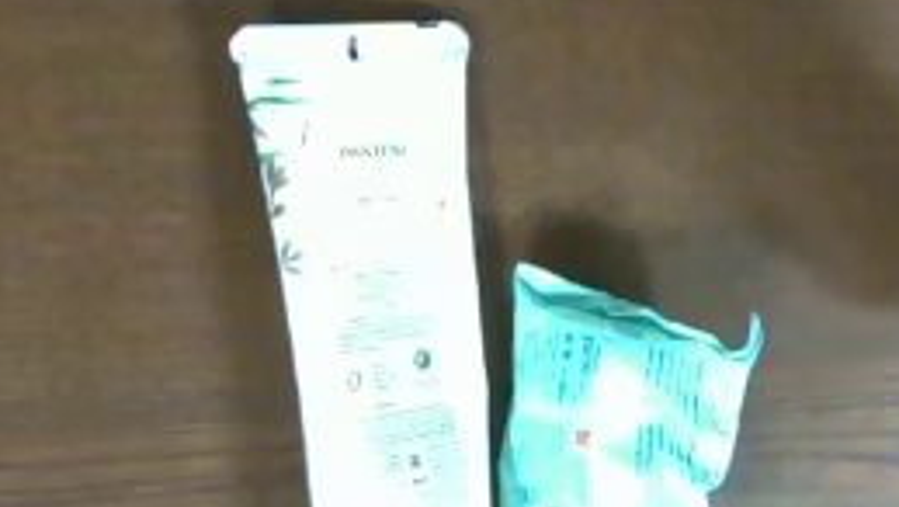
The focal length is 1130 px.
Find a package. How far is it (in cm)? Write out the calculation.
Position in the image: (626, 380)
Endpoints: (500, 468), (722, 477)
Apparent size = √((722 − 500)² + (477 − 468)²) = 222 px
True size ≈ 6.5 cm
Depth = focal length × true size / apparent size = 1130 × 6.5 / 222 = 33.1 cm
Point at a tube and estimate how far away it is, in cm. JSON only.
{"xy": [355, 85], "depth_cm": 34.0}
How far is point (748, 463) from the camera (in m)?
0.376
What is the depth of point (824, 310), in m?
0.381
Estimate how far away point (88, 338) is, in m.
0.347
